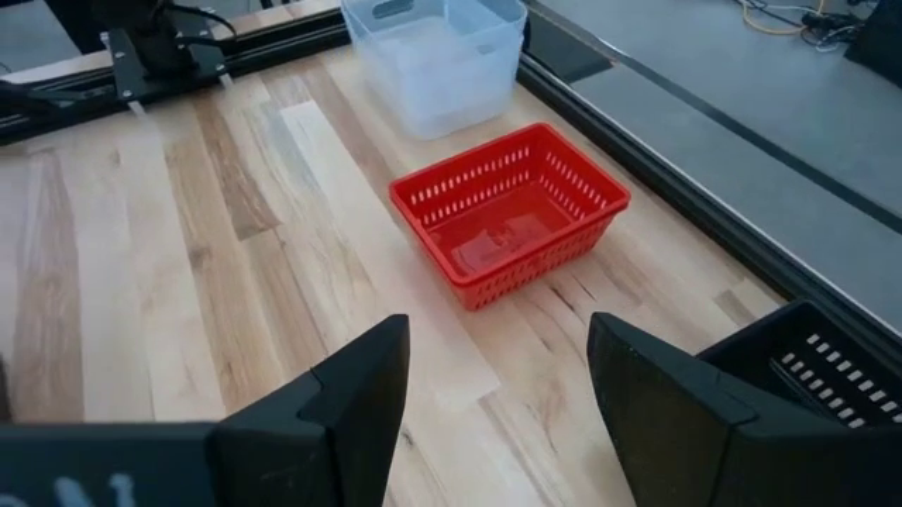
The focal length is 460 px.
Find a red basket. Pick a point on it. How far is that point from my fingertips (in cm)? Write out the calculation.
Where the fingertips would meet: at (502, 337), depth ≈ 10.9 cm
Red basket: at (509, 209), depth ≈ 41.5 cm
Ahead = object depth - fingertip depth = 41.5 - 10.9 = 30.6 cm
Right of the fingertips ≈ 3.6 cm
Down from the fingertips ≈ -6.4 cm
Distance = √(ahead² + right² + down²) = √(30.6² + 3.6² + (-6.4)²) = 31.5 cm
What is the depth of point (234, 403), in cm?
32.0
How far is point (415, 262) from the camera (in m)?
0.392
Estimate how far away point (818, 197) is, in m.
1.624
